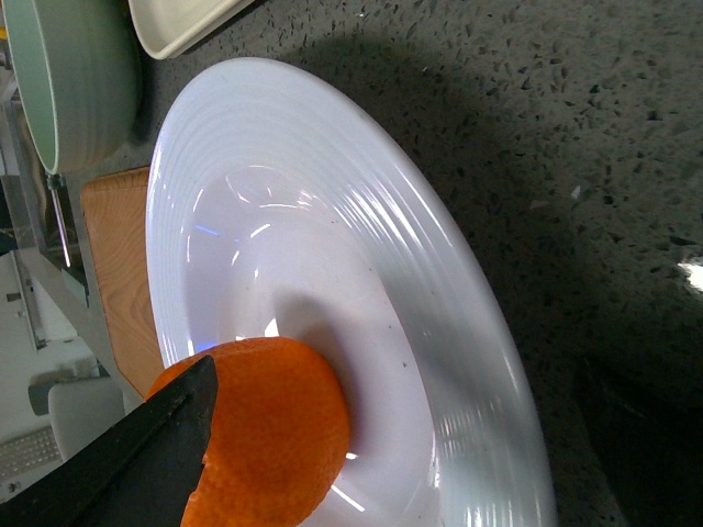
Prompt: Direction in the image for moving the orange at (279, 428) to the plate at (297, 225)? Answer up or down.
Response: up

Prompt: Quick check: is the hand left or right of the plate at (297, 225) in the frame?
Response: right

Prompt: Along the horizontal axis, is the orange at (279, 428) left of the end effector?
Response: yep

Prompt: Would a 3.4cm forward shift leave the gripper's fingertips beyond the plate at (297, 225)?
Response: nope

